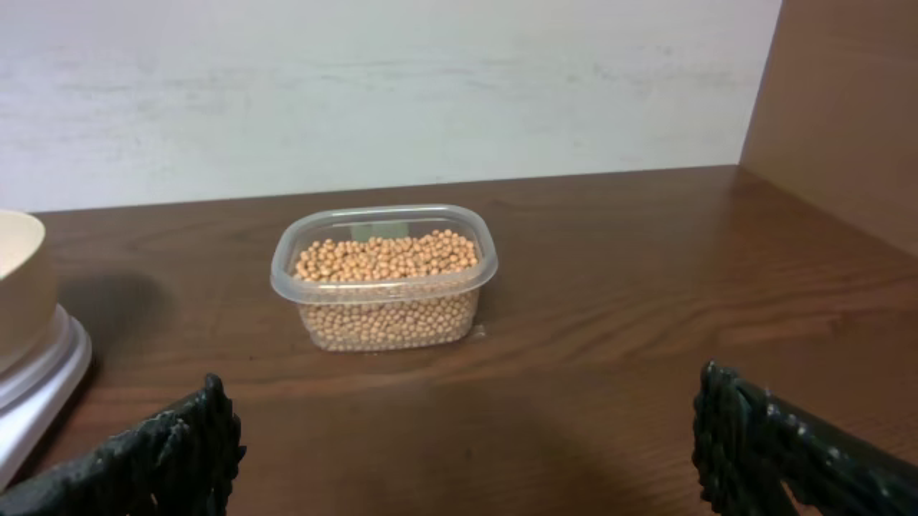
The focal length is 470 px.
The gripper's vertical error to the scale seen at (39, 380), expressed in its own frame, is 120 mm down.
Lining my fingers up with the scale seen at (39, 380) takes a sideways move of 260 mm left.
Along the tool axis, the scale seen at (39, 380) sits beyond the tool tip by 156 mm.
